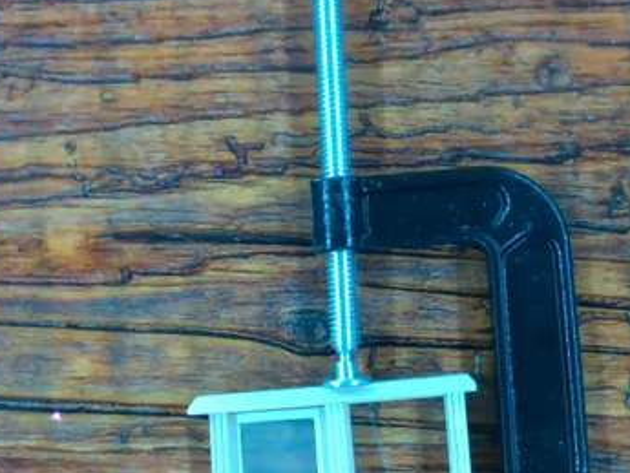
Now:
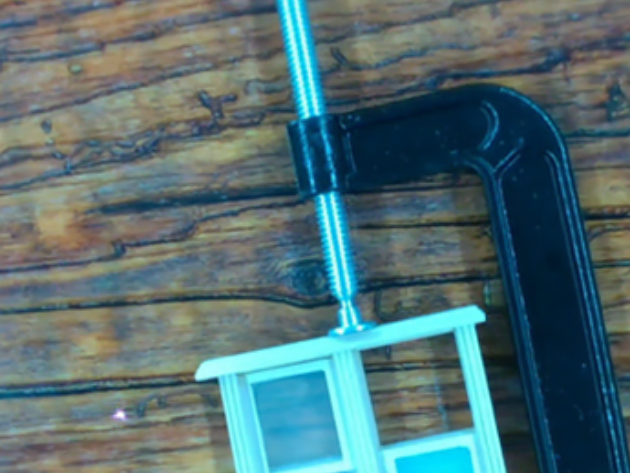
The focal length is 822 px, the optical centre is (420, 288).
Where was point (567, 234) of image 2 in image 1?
[560, 318]
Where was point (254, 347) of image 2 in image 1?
[248, 388]
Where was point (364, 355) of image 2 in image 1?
[353, 408]
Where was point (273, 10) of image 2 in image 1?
[311, 70]
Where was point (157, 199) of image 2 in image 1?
[171, 233]
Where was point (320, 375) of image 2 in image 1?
[309, 422]
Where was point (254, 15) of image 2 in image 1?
[291, 72]
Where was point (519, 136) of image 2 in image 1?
[528, 220]
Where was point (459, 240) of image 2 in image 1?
[457, 309]
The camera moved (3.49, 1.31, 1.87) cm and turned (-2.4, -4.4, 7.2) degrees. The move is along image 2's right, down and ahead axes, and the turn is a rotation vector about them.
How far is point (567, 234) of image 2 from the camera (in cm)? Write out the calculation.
Match in image 1: (560, 318)
Lens distortion: small
Corrected for the turn = (560, 318) rotated by (2.4, 4.4, -7.2) degrees = (626, 262)
Disparity in x = 626 - 567 = 59 px
Pixels from centre = 626 - 420 = 206 px
Depth = (focal length * move right - pixels from centre * move ahead) / disparity = (822 * 3.49 - 206 * 1.87) / 59 = (2868.78 - 385.22) / 59 = 2483.56 / 59 = 42.1 cm
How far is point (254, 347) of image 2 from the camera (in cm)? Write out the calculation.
Match in image 1: (248, 388)
Lens distortion: small
Corrected for the turn = (248, 388) rotated by (2.4, 4.4, -7.2) degrees = (325, 369)
Disparity in x = 325 - 254 = 71 px
Pixels from centre = 325 - 420 = -95 px
Depth = (focal length * move right - pixels from centre * move ahead) / disparity = (822 * 3.49 - (-95) * 1.87) / 71 = (2868.78 - (-177.65)) / 71 = 3046.43 / 71 = 42.9 cm
